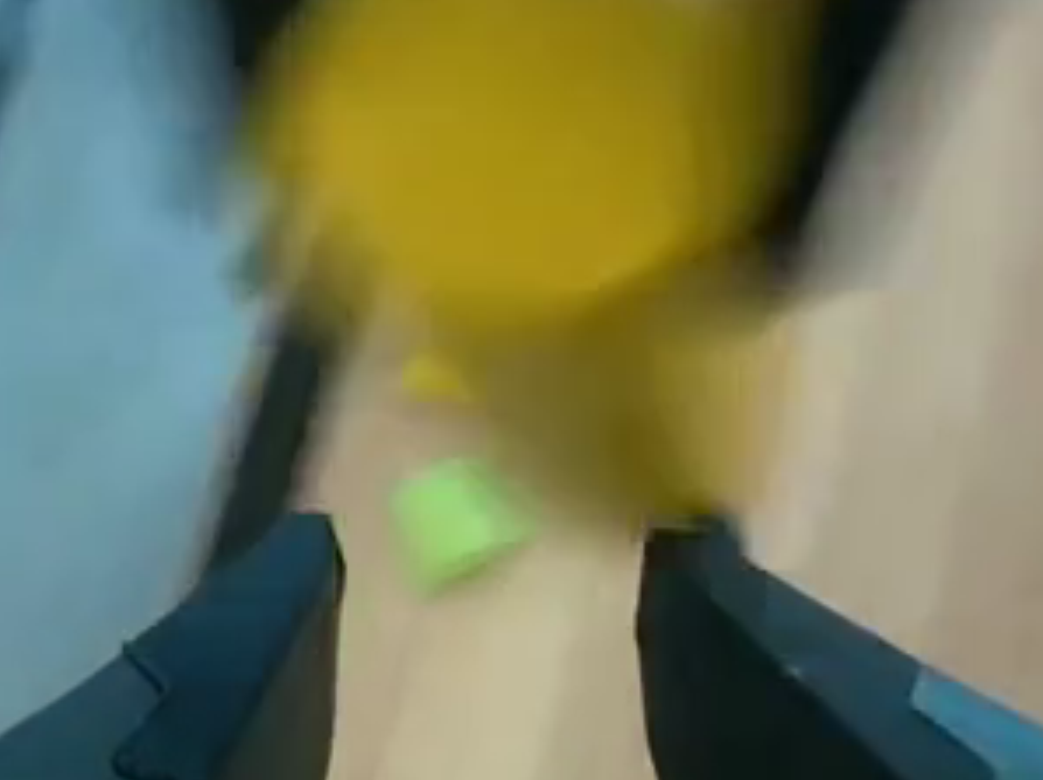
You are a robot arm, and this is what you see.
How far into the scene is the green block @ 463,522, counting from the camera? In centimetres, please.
Looks like 33.3 cm.

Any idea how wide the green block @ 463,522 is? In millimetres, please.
Looks like 33 mm.

